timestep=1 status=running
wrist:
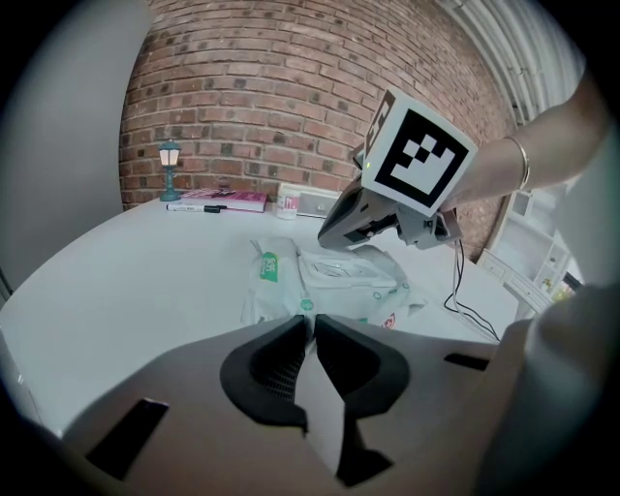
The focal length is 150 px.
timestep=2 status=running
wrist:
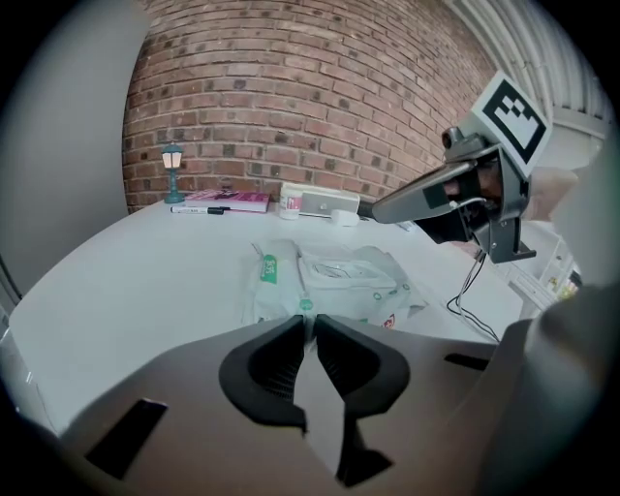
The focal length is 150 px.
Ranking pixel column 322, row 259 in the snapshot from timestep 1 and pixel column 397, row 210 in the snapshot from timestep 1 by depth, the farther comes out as pixel column 322, row 259 in the snapshot from timestep 1.
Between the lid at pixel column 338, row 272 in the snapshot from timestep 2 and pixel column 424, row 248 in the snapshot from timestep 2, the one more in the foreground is the lid at pixel column 338, row 272 in the snapshot from timestep 2.
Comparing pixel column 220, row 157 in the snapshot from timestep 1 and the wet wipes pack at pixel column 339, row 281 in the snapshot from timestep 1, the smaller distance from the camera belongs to the wet wipes pack at pixel column 339, row 281 in the snapshot from timestep 1.
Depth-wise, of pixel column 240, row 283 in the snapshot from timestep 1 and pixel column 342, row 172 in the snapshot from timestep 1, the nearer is pixel column 240, row 283 in the snapshot from timestep 1.
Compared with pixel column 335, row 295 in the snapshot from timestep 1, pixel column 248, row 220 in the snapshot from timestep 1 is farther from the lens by 187 mm.
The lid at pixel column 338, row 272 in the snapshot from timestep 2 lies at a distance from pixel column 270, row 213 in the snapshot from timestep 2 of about 304 mm.
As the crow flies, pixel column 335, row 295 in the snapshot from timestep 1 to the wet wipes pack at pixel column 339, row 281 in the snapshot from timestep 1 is 15 mm.
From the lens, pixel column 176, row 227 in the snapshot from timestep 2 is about 235 mm away.
